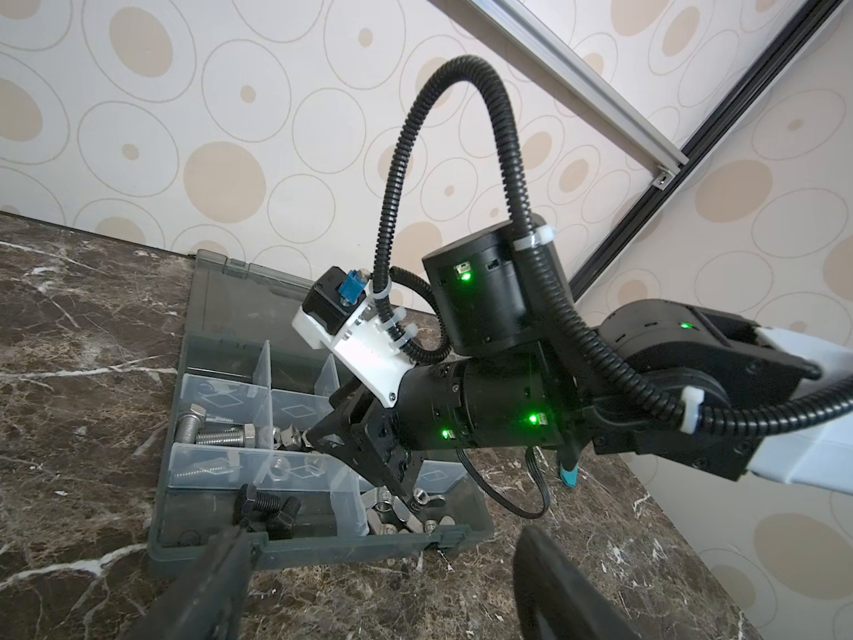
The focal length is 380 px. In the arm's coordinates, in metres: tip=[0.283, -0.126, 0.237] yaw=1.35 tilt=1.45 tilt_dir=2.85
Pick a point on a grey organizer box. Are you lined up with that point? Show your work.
Grey organizer box: pixel (250, 371)
Going straight down, the gripper lands: below the picture
Offset right in the picture ≈ -0.040 m
Offset up in the picture ≈ 0.272 m
Picture right, in the arm's axes = (cos(yaw), sin(yaw)) = (cos(1.35), sin(1.35)) = (0.219, 0.976)
Picture up, in the arm's axes = (-sin(yaw), cos(yaw)) = (-0.976, 0.219)
Move = offset right × picture right + offset up × picture up = -0.040 × (0.219, 0.976) + 0.272 × (-0.976, 0.219) = (-0.274, 0.021) m
Goal = tip + move = (0.283, -0.126) + (-0.274, 0.021) = (0.009, -0.105) m
Length of the move = √((-0.274)² + 0.021²) = 0.275 m
Lined up (within 0.02 m)? 0.275 ≥ 0.02, so no
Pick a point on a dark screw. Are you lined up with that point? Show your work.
Dark screw: pixel (254, 502)
Going straight down, the gripper lands: below the picture
Offset right in the picture ≈ -0.002 m
Offset up in the picture ≈ 0.132 m
Picture right, in the arm's axes = (cos(yaw), sin(yaw)) = (cos(1.35), sin(1.35)) = (0.219, 0.976)
Picture up, in the arm's axes = (-sin(yaw), cos(yaw)) = (-0.976, 0.219)
Move = offset right × picture right + offset up × picture up = -0.002 × (0.219, 0.976) + 0.132 × (-0.976, 0.219) = (-0.129, 0.027) m
Goal = tip + move = (0.283, -0.126) + (-0.129, 0.027) = (0.154, -0.099) m
Length of the move = √((-0.129)² + 0.027²) = 0.132 m
Lined up (within 0.02 m)? 0.132 ≥ 0.02, so no
